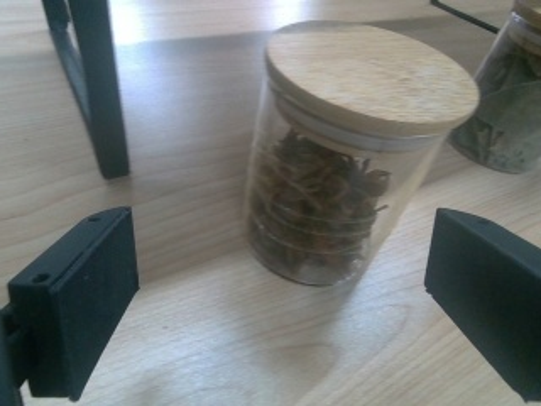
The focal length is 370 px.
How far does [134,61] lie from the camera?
271 millimetres

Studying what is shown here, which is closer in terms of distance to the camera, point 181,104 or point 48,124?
point 48,124

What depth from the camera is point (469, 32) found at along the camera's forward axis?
0.428 meters

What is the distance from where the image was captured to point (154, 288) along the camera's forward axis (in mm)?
146

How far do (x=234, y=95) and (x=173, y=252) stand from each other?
13.9 cm

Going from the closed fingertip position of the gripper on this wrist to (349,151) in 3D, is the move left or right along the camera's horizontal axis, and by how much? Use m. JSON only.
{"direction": "right", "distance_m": 0.019}

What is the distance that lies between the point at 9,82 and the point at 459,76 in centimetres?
25.9

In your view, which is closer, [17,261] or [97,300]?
[97,300]

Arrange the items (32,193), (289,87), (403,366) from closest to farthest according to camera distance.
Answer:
(289,87) < (403,366) < (32,193)

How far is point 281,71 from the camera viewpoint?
0.349ft

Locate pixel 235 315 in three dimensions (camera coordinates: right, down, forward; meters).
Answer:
(-0.014, 0.044, 0.144)

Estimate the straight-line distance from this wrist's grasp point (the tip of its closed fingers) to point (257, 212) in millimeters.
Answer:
35

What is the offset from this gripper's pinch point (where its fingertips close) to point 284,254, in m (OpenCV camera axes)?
(0.002, 0.013, 0.034)

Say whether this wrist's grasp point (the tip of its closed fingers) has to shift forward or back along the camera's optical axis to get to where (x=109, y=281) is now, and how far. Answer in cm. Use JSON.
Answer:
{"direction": "back", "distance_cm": 3.4}

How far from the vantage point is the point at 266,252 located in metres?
0.155

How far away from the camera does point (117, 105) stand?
0.506ft

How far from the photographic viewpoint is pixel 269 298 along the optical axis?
152 mm

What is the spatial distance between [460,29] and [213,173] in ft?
1.276

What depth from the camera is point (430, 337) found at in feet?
0.495

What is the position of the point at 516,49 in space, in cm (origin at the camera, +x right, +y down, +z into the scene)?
(13.8, -8.6, 21.3)

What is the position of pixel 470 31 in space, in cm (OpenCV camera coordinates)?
(22.9, -19.7, 43.2)

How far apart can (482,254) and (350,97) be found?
51 millimetres

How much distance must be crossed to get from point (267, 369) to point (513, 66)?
0.703ft

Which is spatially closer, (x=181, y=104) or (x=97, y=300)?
(x=97, y=300)

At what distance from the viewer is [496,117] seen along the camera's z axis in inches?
9.04

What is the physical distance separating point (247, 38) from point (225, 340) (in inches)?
10.94

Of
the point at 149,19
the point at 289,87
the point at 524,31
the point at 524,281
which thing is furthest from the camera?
the point at 149,19
